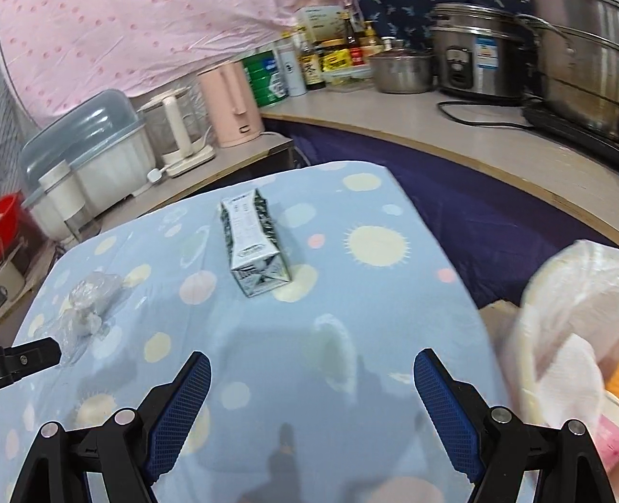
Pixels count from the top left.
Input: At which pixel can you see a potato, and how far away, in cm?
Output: The camera can't see the potato from here.
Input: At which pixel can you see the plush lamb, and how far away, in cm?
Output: I don't see a plush lamb.
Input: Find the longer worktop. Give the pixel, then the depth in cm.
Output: [477, 133], 41 centimetres
